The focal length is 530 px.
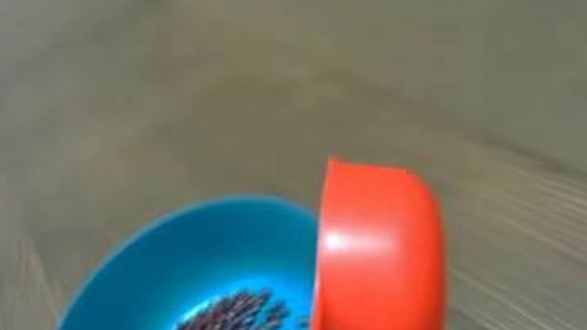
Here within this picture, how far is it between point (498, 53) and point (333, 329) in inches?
14.17

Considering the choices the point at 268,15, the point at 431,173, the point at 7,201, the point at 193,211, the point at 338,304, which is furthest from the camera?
the point at 268,15

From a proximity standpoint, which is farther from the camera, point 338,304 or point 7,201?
point 7,201

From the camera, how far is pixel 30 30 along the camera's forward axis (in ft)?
3.026

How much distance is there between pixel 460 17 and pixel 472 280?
0.209m

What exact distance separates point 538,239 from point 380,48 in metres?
0.255

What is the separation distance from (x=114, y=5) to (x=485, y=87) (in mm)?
744

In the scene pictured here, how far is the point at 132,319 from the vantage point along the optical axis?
1.115 feet

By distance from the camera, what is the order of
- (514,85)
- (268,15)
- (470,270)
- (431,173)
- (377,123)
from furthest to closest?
1. (268,15)
2. (377,123)
3. (431,173)
4. (514,85)
5. (470,270)

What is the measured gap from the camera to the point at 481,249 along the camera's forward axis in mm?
382

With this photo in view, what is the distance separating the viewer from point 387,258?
116 millimetres

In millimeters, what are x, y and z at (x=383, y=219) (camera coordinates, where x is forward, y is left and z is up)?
(121, -21, -13)

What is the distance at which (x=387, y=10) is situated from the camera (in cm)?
49.7

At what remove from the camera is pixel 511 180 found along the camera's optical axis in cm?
42.5

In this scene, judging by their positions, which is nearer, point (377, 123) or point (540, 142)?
point (540, 142)

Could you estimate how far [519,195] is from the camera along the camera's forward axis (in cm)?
41.2

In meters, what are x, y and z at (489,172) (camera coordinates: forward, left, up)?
(0.440, -0.167, -0.006)

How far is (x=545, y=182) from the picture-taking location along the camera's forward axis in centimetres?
41.4

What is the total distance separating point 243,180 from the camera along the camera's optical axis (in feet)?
1.716

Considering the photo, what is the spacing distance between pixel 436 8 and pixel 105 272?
32.7 centimetres

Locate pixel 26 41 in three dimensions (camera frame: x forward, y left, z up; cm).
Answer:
(92.7, 45.1, 20.9)

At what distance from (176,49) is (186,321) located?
552mm

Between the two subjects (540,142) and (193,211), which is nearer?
(193,211)
